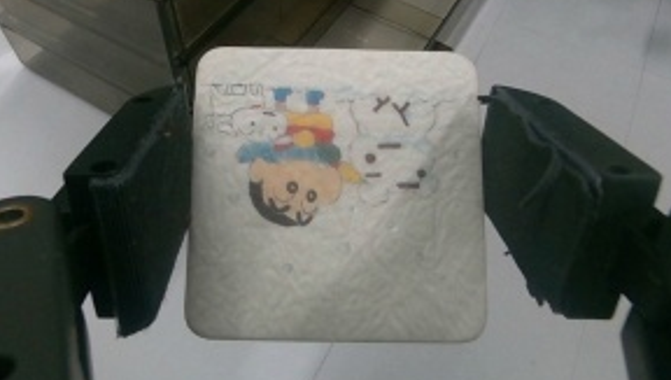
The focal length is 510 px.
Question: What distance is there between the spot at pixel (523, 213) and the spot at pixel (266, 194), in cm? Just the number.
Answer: 4.3

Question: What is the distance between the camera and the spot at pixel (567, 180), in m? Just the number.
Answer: 0.075

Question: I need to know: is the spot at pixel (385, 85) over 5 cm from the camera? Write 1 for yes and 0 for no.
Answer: 1

